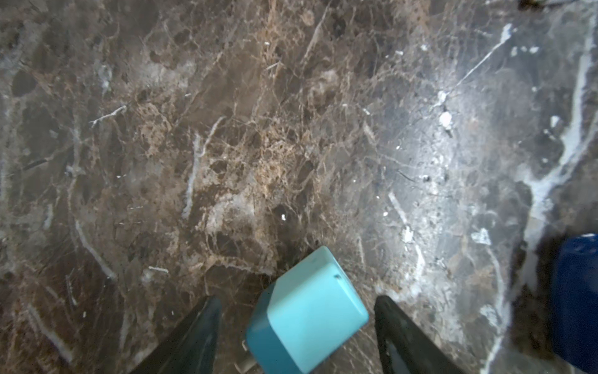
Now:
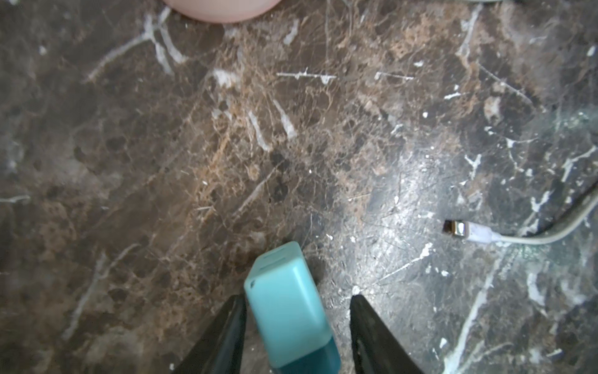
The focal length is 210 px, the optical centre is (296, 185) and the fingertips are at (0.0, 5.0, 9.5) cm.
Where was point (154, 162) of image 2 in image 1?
[218, 41]
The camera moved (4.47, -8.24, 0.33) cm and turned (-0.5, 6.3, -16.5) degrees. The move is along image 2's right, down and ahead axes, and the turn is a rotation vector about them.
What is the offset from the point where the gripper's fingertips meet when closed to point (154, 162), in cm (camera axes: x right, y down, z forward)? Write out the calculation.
In image 1: (218, 41)
Lens distortion: small
Without the rotation = (218, 41) rotated by (0.5, -6.3, 16.5) degrees = (238, 13)
Shift in y = 13 − 162 = -149 px
Pixels from centre = 13 − 185 = -172 px
Depth = (focal length × move down − pixels from centre × move ahead) / shift = (210 × (-8.24) − (-172) × 0.33) / (-149) = (-1730.4 − (-56.76)) / (-149) = -1673.64 / (-149) = 11.2 cm
Right of the camera = (x − centre x) × depth / focal length = (154 − 296) × 11.2 / 210 = -7.6 cm
Down from the camera = (y − centre y) × depth / focal length = (162 − 185) × 11.2 / 210 = -1.2 cm
From the fingertips = (right, down, depth) − fingertips = (-7.6, -1.2, 11.2) − (0.0, 5.0, 9.5) = (-7.6, -6.2, 1.7) cm
Would the fingertips close on that exact spot? no
